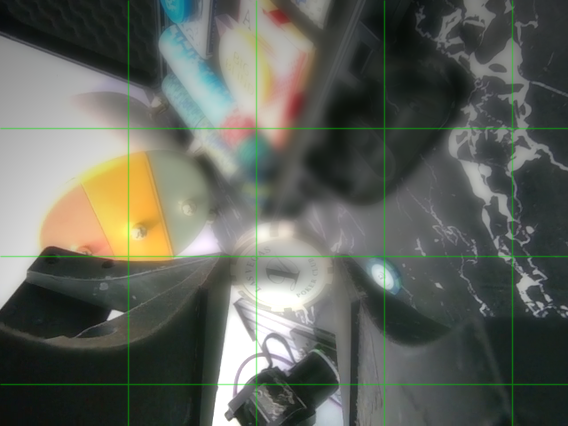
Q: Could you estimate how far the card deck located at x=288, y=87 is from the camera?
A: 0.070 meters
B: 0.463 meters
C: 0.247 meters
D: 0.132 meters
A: C
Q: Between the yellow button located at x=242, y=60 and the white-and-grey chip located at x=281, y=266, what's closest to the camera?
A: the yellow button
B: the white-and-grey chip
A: B
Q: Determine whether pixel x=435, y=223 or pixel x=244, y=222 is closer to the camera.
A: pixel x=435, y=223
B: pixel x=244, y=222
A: A
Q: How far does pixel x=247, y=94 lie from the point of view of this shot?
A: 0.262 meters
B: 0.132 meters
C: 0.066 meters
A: A
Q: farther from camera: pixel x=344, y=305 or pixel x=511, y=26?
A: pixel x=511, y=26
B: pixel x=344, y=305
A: A
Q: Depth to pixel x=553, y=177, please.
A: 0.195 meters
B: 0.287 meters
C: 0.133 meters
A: A
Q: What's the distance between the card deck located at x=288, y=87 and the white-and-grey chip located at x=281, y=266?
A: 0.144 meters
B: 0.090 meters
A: A
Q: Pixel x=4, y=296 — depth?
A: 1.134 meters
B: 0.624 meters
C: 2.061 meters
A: B
